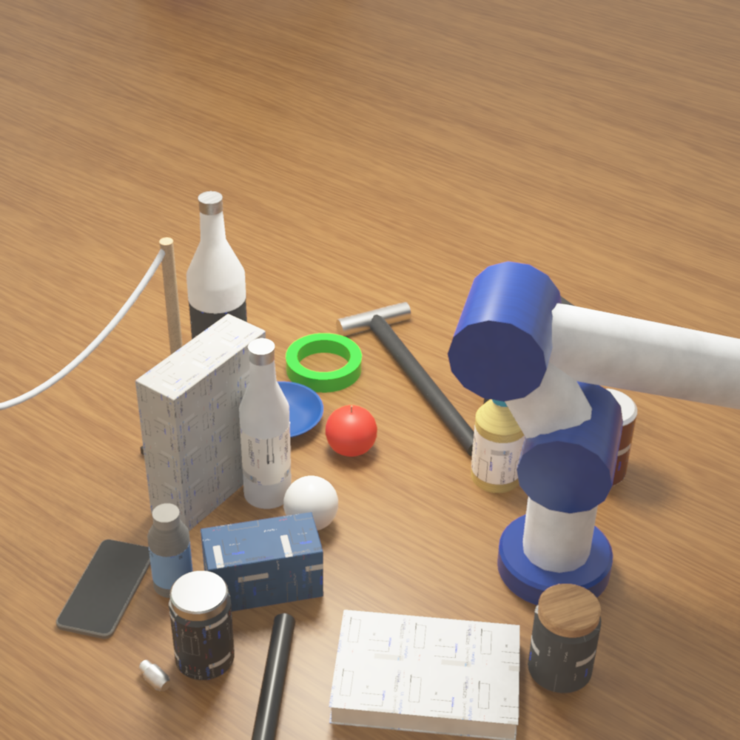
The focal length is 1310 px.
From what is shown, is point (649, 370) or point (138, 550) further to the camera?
point (138, 550)

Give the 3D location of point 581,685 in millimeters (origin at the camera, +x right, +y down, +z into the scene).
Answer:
(228, 340, 1414)

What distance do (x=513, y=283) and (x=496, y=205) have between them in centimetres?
89.2

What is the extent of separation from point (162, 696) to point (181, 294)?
29.91 inches

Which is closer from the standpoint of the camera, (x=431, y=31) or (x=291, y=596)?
(x=291, y=596)

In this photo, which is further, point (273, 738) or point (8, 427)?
point (8, 427)

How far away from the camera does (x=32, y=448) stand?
1.720 m

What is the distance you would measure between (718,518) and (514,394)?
434 millimetres

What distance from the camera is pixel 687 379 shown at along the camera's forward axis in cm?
141.7

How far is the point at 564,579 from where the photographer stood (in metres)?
1.504

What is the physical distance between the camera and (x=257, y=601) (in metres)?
1.503

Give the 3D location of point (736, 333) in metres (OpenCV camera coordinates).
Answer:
(0.544, -0.054, 1.947)

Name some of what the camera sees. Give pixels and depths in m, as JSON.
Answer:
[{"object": "ball", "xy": [312, 500], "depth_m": 1.566}, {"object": "box", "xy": [196, 419], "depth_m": 1.526}]

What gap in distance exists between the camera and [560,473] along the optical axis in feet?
4.593

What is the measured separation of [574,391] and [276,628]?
1.378 ft

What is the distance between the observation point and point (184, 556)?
4.889ft

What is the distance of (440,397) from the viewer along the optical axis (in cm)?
177.6

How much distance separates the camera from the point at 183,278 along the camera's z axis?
2.038m
